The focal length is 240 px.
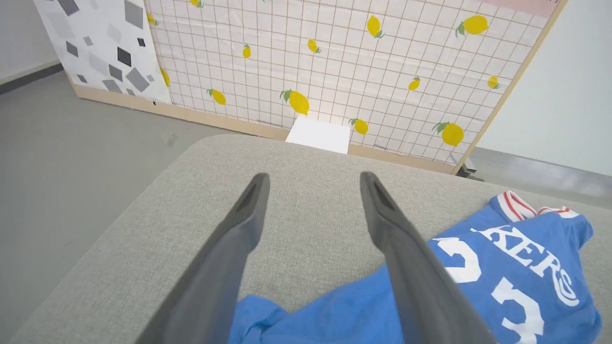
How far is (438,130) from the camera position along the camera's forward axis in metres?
0.860

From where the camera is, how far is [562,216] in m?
0.282

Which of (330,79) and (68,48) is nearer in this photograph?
(330,79)

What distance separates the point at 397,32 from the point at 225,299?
0.820m

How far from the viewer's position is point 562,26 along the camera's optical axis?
0.730 metres

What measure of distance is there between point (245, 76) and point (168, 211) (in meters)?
0.696

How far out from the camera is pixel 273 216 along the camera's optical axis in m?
0.308

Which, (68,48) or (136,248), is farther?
(68,48)

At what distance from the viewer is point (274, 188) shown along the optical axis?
1.140 ft

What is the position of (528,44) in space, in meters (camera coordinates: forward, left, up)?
(0.643, -0.644, 0.342)

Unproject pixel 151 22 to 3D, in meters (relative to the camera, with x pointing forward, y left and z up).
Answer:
(0.813, 0.553, 0.504)

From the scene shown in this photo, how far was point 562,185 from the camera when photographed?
101.3 cm

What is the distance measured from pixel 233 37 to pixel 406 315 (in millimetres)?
918

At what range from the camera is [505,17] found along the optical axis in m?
0.618

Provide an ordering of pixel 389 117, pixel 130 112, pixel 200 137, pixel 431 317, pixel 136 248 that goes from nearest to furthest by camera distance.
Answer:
pixel 431 317 → pixel 136 248 → pixel 389 117 → pixel 200 137 → pixel 130 112

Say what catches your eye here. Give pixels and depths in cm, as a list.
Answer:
- lemon-print tiled panel (334, 62): 78.7 cm
- garment (516, 282): 22.8 cm

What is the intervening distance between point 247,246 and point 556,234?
1.191 feet

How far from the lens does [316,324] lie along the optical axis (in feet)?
0.642
